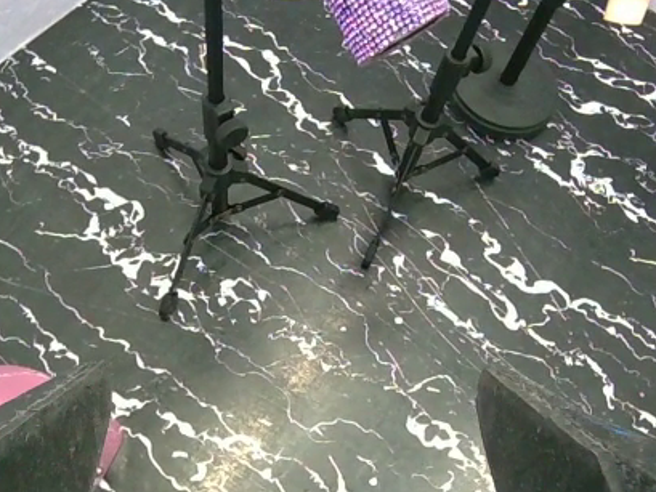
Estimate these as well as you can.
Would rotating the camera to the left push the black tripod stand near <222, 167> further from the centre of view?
no
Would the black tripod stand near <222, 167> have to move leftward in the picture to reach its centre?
no
